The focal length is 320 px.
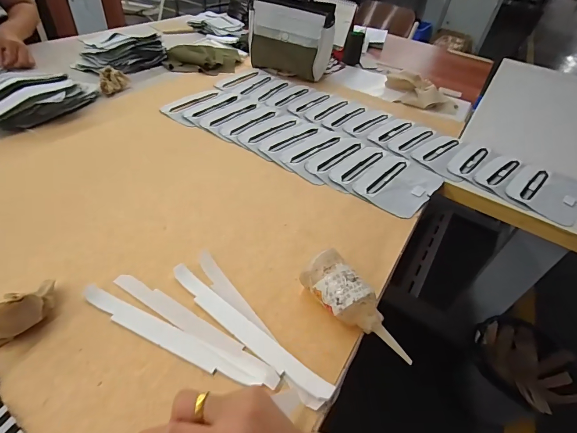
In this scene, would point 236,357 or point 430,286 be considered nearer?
point 236,357

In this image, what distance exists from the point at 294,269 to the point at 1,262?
1.370 feet

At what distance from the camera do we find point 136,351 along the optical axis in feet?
1.22

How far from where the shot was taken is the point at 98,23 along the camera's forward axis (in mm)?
1880

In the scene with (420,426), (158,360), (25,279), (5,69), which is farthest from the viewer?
(420,426)

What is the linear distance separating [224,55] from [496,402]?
1.39 metres

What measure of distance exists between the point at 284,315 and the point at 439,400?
969 mm

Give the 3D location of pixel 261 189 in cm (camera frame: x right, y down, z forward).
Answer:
(-5.3, -5.3, 60.9)

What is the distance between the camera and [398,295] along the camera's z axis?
4.119 ft

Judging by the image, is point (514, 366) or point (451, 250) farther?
point (451, 250)

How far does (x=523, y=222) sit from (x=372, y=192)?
0.991 ft

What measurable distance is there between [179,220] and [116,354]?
226 millimetres

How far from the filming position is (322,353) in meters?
0.39

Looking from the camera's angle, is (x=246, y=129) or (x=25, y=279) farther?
(x=246, y=129)

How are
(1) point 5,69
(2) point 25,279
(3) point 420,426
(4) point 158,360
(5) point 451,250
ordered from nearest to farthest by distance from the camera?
(4) point 158,360, (2) point 25,279, (1) point 5,69, (3) point 420,426, (5) point 451,250

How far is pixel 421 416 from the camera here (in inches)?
43.22

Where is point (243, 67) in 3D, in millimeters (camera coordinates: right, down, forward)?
(-143, -476, 1003)

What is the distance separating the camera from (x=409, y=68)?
5.383 feet

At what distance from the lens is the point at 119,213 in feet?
1.73

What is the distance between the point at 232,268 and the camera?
1.538 feet

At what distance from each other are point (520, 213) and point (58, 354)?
0.78 metres

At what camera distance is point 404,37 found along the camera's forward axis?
1.65 m

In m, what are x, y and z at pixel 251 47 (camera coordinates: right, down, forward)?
(-0.115, -0.521, 0.962)
